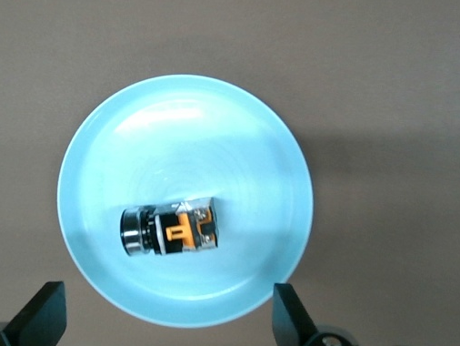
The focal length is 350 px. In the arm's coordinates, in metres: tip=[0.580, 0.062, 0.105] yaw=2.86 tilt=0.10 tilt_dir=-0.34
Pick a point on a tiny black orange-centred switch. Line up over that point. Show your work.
Tiny black orange-centred switch: pixel (170, 229)
Going straight down, the gripper lands at: (186, 251)
Offset right in the picture ~ -0.011 m
Offset up in the picture ~ 0.016 m
Picture right, in the arm's axes = (cos(yaw), sin(yaw)) = (cos(2.86), sin(2.86)) = (-0.961, 0.278)
Picture up, in the arm's axes = (-sin(yaw), cos(yaw)) = (-0.278, -0.961)
Move = offset right * picture right + offset up * picture up = -0.011 * (-0.961, 0.278) + 0.016 * (-0.278, -0.961) = (0.006, -0.018) m
Goal = tip + move = (0.580, 0.062) + (0.006, -0.018) = (0.586, 0.044) m
Length of the move = sqrt(0.006**2 + (-0.018)**2) = 0.019 m
Lined up already (within 0.02 m)? 0.019 < 0.02, so yes
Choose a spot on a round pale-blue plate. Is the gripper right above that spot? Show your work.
Round pale-blue plate: pixel (261, 129)
Going straight down, the gripper lands at: (186, 251)
Offset right in the picture ~ 0.052 m
Offset up in the picture ~ 0.082 m
Picture right, in the arm's axes = (cos(yaw), sin(yaw)) = (cos(2.86), sin(2.86)) = (-0.961, 0.278)
Picture up, in the arm's axes = (-sin(yaw), cos(yaw)) = (-0.278, -0.961)
Move = offset right * picture right + offset up * picture up = 0.052 * (-0.961, 0.278) + 0.082 * (-0.278, -0.961) = (-0.073, -0.064) m
Goal = tip + move = (0.580, 0.062) + (-0.073, -0.064) = (0.507, -0.002) m
Length of the move = sqrt((-0.073)**2 + (-0.064)**2) = 0.097 m
Lined up (within 0.02 m)? 0.097 >= 0.02, so no
